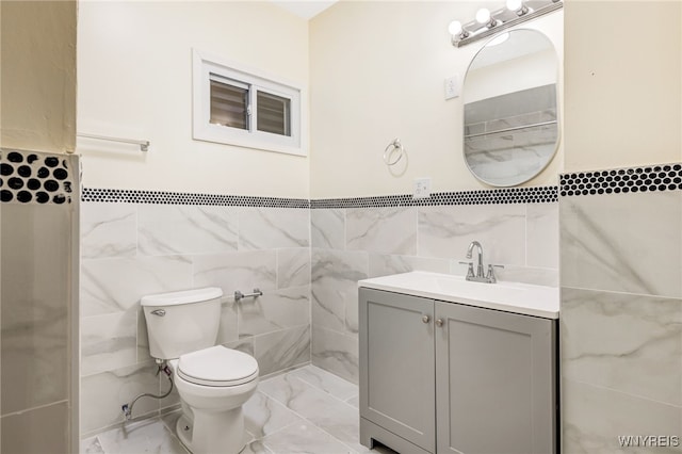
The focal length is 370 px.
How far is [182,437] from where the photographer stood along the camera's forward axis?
193 centimetres

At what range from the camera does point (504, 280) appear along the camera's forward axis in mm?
1889

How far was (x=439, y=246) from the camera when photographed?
2146 mm

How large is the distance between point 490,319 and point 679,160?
2.48 feet

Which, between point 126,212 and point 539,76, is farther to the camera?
point 126,212

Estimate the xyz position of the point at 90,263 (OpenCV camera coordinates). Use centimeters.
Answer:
(-132, 19, 197)

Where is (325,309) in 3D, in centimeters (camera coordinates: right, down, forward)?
(-12, 63, 284)

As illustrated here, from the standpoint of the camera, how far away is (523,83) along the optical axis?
183 cm

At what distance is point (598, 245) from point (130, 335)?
2271 millimetres

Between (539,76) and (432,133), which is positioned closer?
(539,76)

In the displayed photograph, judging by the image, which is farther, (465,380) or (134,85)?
(134,85)

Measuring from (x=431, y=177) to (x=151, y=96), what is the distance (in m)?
1.71

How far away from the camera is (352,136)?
2654 mm

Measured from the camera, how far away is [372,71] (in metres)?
2.54

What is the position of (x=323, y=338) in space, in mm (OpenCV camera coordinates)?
(-134, 849, 2857)

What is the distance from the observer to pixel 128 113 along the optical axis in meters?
2.12

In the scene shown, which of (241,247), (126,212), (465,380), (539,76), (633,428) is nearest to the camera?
(633,428)

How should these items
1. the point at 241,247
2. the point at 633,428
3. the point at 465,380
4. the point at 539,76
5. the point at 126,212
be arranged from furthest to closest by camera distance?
the point at 241,247 > the point at 126,212 > the point at 539,76 > the point at 465,380 > the point at 633,428

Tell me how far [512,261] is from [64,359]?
183cm

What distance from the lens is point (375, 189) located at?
8.22ft

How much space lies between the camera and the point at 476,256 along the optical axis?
1.99m

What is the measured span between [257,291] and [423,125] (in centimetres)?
156

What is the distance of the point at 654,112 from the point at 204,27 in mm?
2430
